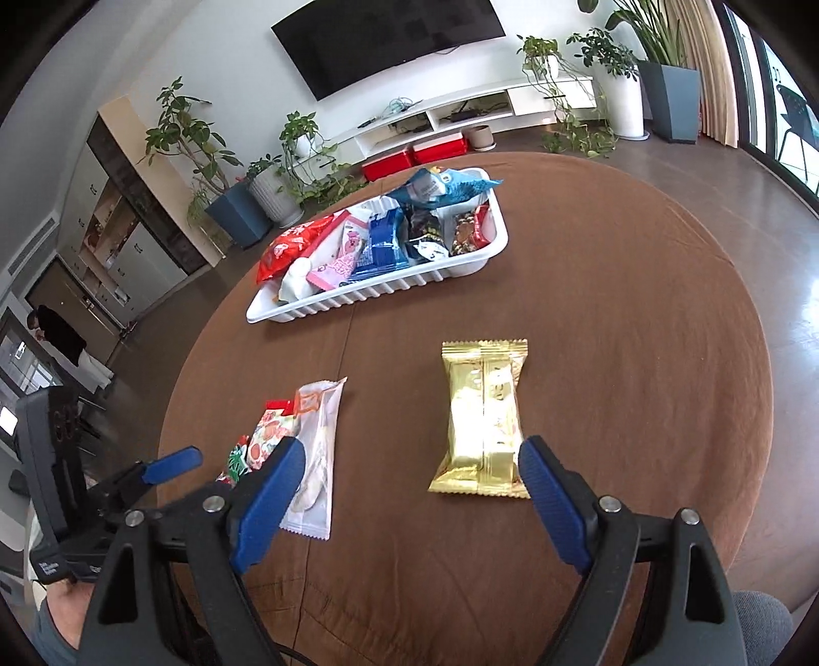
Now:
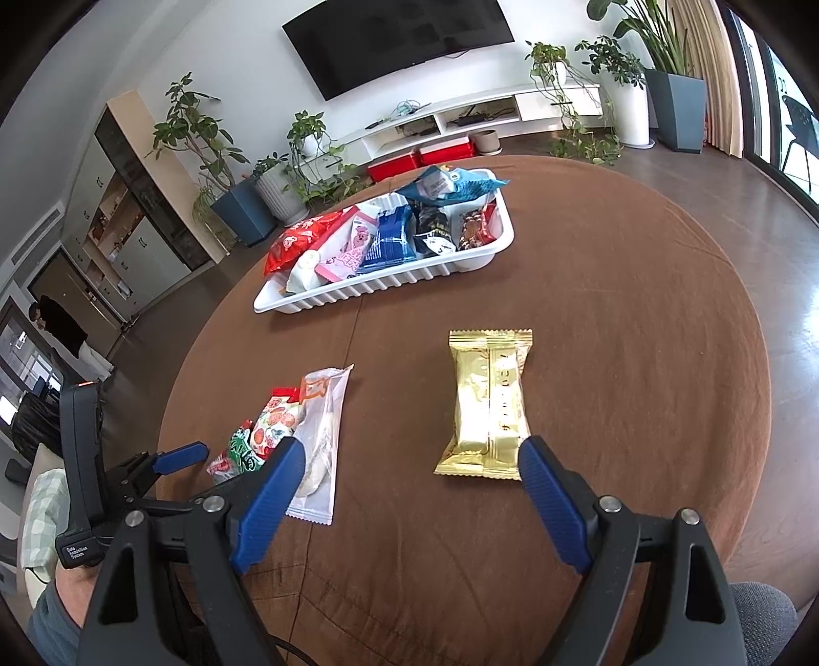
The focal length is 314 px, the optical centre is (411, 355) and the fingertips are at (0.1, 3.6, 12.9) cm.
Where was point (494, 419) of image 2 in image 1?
[488, 434]
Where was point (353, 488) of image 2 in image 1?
[349, 504]
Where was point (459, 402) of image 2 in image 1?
[453, 417]
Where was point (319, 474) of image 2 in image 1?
[315, 489]
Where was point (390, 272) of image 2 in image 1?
[382, 280]
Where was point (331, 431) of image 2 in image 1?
[326, 446]
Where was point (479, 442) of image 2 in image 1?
[474, 458]
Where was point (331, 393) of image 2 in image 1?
[325, 407]
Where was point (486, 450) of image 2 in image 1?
[480, 465]
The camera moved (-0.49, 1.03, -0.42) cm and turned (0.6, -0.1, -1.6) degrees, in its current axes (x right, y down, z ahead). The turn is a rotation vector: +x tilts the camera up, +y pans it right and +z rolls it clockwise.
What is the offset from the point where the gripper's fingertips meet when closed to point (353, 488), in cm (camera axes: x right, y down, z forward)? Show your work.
In image 1: (349, 504)
Lens distortion: too large to triangulate
Depth ≈ 18.0 cm
Right of the camera ≈ -3.6 cm
Down from the camera ≈ 8.2 cm
Offset = (right, down, depth) - fingertips = (-3.6, 8.2, 18.0) - (0.1, 3.6, 12.9) = (-3.7, 4.6, 5.1) cm
Between the fingers? no
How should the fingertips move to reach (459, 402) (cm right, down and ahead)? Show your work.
In image 1: (453, 417)
Lens distortion: small
Without the rotation = (453, 417) rotated by (-0.6, 0.1, 1.6) degrees = (452, 422)
Parallax in y = 422 - 402 = 20 px
Pixels from centre = 422 - 355 = 67 px
Depth = (focal length · move down - pixels from centre · move ahead) / parallax = (314 · 1.03 - 67 · (-0.42)) / 20 = (323.42 - (-28.14)) / 20 = 351.56 / 20 = 17.6 cm
Right of the camera = (x - centre x) · depth / focal length = (459 - 411) · 17.6 / 314 = 2.7 cm
Down from the camera = (y - centre y) · depth / focal length = (402 - 355) · 17.6 / 314 = 2.6 cm
Offset = (right, down, depth) - fingertips = (2.7, 2.6, 17.6) - (0.1, 3.6, 12.9) = (2.6, -1.0, 4.7) cm
Between the fingers? no
